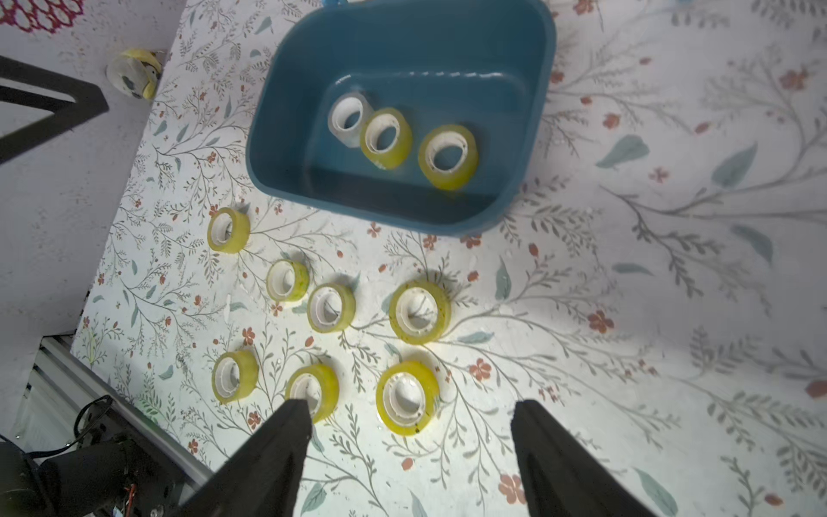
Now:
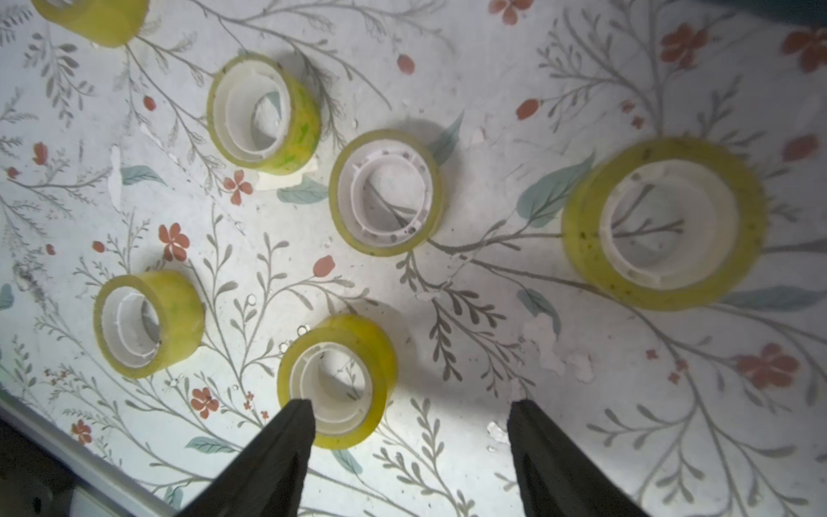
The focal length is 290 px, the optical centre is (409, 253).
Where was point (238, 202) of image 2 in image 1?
[276, 315]
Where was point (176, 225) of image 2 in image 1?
[250, 328]
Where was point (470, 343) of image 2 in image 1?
[367, 372]
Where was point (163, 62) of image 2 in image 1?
[252, 258]
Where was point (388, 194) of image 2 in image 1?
[334, 306]
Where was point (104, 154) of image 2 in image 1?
[224, 298]
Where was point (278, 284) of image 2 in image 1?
[290, 352]
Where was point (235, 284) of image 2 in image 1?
[272, 354]
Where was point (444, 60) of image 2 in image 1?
[353, 251]
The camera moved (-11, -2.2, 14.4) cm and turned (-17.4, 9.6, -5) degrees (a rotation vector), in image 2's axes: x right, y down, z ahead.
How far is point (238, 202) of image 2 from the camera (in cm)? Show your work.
In image 1: (276, 315)
Lens distortion: small
Corrected for the turn = (276, 315) rotated by (17.4, -9.6, 5) degrees = (212, 212)
Parallax in x = 212 - 238 = -26 px
Pixels from centre = 212 - 409 = -197 px
Depth = (focal length * move right - pixels from centre * move ahead) / parallax = (290 * (-11) - (-197) * 14.4) / (-26) = (-3190 - (-2836.8)) / (-26) = -353.2 / (-26) = 13.6 cm
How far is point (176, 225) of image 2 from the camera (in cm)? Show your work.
In image 1: (250, 328)
Lens distortion: small
Corrected for the turn = (250, 328) rotated by (17.4, -9.6, 5) degrees = (182, 224)
Parallax in x = 182 - 176 = 6 px, too small to triangulate
Depth by eye ≈ 14.6 cm
